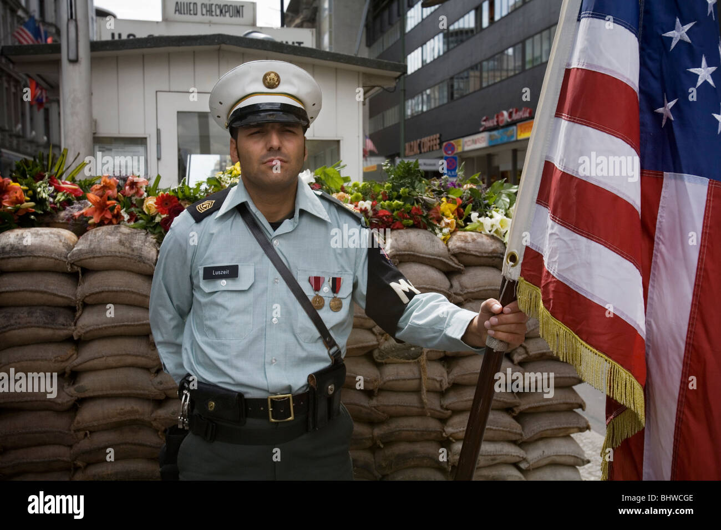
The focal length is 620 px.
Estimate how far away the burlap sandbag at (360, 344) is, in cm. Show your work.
Edge pixels: (346, 342), (379, 342)
True size: about 19.3 cm
Apparent size = 379 - 346 = 33 px
Distance = focal length * true size / apparent size = 620 * 19.3 / 33 = 362.6 cm
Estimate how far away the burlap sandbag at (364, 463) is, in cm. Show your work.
Edge pixels: (365, 449), (365, 480)
True size: about 18.1 cm
Apparent size = 480 - 449 = 31 px
Distance = focal length * true size / apparent size = 620 * 18.1 / 31 = 362.0 cm
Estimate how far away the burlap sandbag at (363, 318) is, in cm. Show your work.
Edge pixels: (356, 304), (356, 327)
True size: about 13.9 cm
Apparent size = 327 - 304 = 23 px
Distance = focal length * true size / apparent size = 620 * 13.9 / 23 = 374.7 cm
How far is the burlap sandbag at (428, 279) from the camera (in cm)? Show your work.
Edge pixels: (398, 269), (450, 283)
True size: about 33.3 cm
Apparent size = sqrt((450 - 398)^2 + (283 - 269)^2) = 54 px
Distance = focal length * true size / apparent size = 620 * 33.3 / 54 = 382.3 cm
